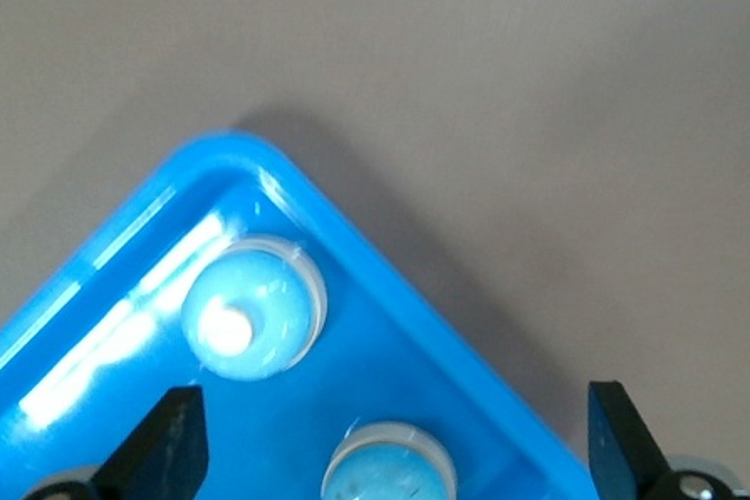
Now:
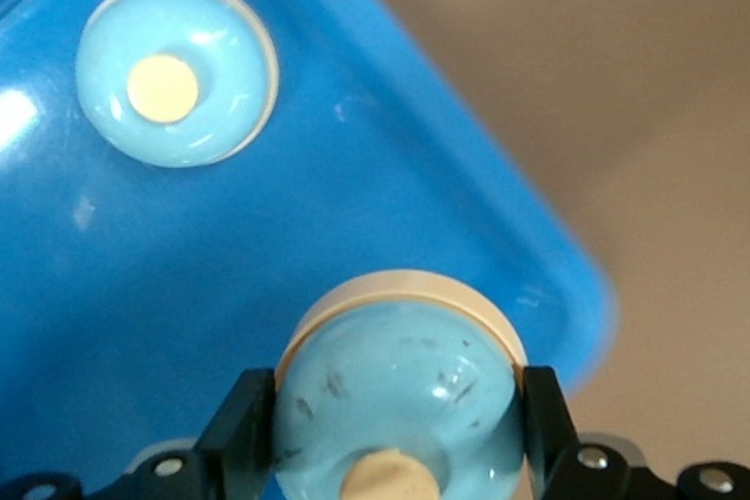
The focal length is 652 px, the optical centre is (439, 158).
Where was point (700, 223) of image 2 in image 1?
[714, 420]
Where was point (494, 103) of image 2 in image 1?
[499, 316]
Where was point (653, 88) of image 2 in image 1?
[645, 298]
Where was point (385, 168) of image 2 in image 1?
[413, 371]
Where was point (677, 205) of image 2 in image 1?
[686, 403]
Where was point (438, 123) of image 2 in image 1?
[435, 346]
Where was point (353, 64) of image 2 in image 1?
[378, 294]
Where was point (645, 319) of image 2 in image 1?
out of view
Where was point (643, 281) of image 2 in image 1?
hidden
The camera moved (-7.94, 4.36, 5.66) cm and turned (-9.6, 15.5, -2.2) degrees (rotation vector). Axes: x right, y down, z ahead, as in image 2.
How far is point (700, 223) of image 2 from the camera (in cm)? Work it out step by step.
Match in image 1: (714, 420)
Lens distortion: small
Corrected for the turn = (714, 420) rotated by (9.6, -15.5, 2.2) degrees = (508, 292)
Disparity in x = 508 - 700 = -192 px
Pixels from centre = 508 - 439 = 69 px
Depth = (focal length * move right - pixels from centre * move ahead) / disparity = (652 * (-7.94) - 69 * 5.66) / (-192) = (-5176.88 - 390.54) / (-192) = -5567.42 / (-192) = 29.0 cm
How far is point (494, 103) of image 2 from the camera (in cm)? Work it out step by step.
Match in image 1: (499, 316)
Lens distortion: small
Corrected for the turn = (499, 316) rotated by (9.6, -15.5, 2.2) degrees = (318, 203)
Disparity in x = 318 - 494 = -176 px
Pixels from centre = 318 - 439 = -121 px
Depth = (focal length * move right - pixels from centre * move ahead) / disparity = (652 * (-7.94) - (-121) * 5.66) / (-176) = (-5176.88 - (-684.86)) / (-176) = -4492.02 / (-176) = 25.5 cm
